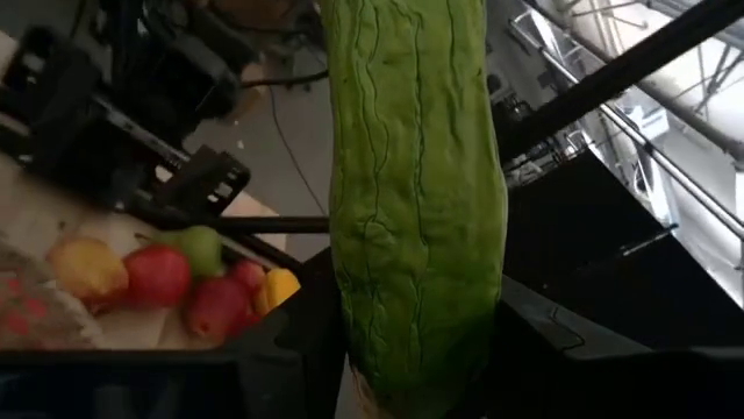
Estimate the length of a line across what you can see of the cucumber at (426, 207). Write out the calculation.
Physical size ≈ 4.0 cm
Edges: (329, 212), (507, 203)
Size in pixels = √((507 - 329)² + (212 - 203)²) = 178 px
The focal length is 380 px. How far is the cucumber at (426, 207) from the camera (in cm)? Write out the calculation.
Depth = focal length × physical size / size in pixels = 380 × 4.0 / 178 = 8.5 cm
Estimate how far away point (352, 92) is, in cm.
7.9
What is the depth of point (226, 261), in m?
0.60
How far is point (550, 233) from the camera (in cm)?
222.8
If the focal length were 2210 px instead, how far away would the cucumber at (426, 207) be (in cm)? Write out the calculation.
Depth = focal length × physical size / size in pixels = 2210 × 4.0 / 178 = 49.7 cm
